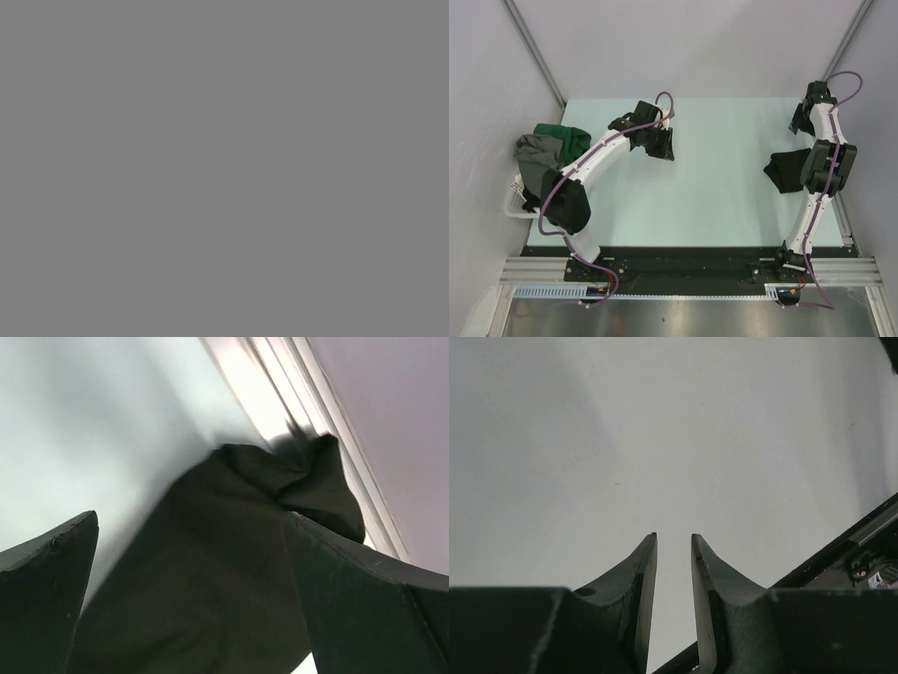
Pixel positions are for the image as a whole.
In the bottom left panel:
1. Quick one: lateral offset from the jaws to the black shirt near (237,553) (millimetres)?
Right: 38 millimeters.
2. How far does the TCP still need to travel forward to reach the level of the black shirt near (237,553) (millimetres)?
About 29 millimeters.
